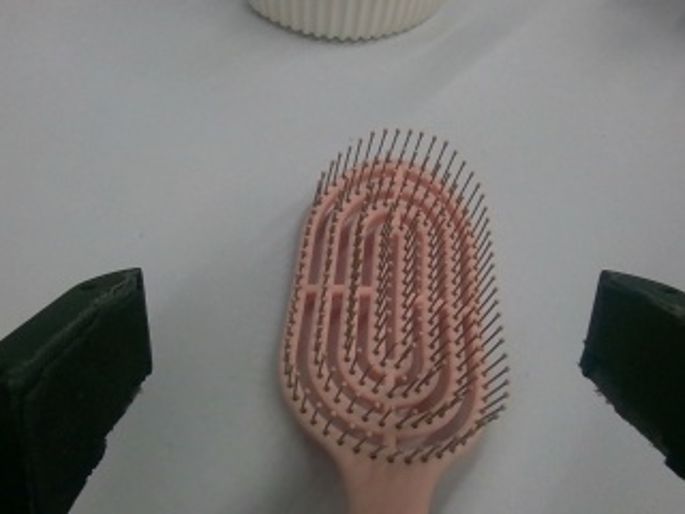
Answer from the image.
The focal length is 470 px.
What's the camera depth reading for the surface at column 257, row 328, in inches? No need to be exact. Leave out the unit.
7
What is the depth value of the surface at column 219, row 234, in inches? No need to be exact. Leave out the unit.
8
Which one is closer to the lens, the surface at column 632, row 253 or the brush @ column 397, row 311, in this image?
brush @ column 397, row 311
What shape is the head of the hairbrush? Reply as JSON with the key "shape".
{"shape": "rounded oblong"}
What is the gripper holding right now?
The gripper isn't holding anything; its jaws are open and apart.
If you stretched a string from the brush @ column 397, row 311 straight to the surface at column 570, row 249, how long would it be, in inches? No need to be exact. Leave out the unit.
4
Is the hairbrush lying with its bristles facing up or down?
It is lying with its bristles facing up.
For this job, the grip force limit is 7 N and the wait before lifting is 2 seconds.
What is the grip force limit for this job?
7 N
